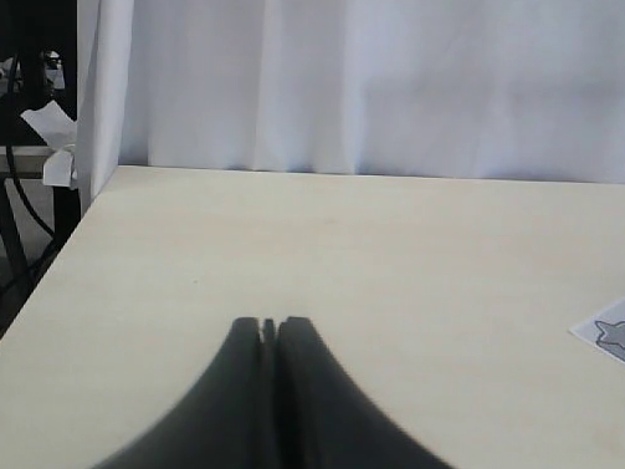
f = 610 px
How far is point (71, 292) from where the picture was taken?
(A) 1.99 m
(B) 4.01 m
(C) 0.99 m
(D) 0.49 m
(D)

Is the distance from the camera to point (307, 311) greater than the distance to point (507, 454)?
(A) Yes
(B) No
(A)

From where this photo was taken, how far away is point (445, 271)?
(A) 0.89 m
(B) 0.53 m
(B)

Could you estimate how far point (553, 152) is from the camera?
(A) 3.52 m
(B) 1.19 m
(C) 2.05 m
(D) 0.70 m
(D)

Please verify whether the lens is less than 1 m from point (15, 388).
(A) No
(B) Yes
(B)

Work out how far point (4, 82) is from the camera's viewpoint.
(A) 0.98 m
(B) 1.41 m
(A)

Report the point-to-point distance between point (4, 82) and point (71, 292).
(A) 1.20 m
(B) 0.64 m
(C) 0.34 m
(B)

